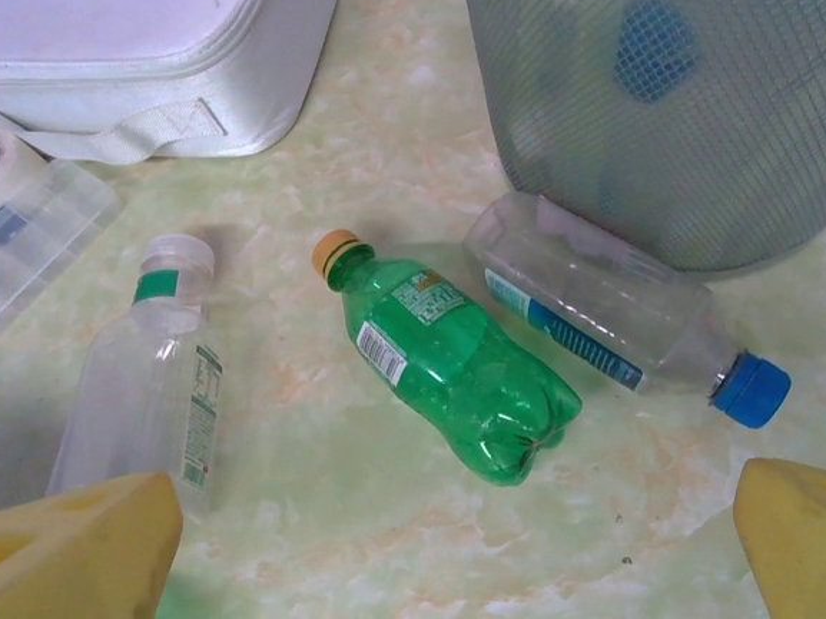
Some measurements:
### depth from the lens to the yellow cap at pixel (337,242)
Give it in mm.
approx. 304 mm

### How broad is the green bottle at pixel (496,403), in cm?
approx. 5.5 cm

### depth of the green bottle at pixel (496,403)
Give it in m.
approx. 0.244 m

